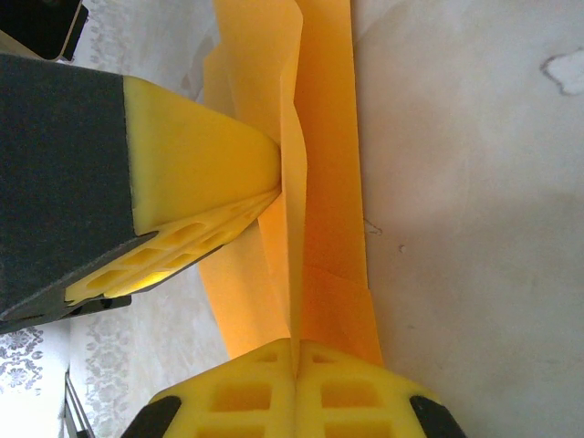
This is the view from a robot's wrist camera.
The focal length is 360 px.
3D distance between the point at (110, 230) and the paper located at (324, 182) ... 2.1 inches
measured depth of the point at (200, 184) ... 3.1 inches
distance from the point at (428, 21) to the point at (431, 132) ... 1.0 inches
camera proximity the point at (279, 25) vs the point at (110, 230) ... the point at (110, 230)
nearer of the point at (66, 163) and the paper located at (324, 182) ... the point at (66, 163)
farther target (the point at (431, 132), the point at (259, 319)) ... the point at (259, 319)
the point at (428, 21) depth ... 3.0 inches
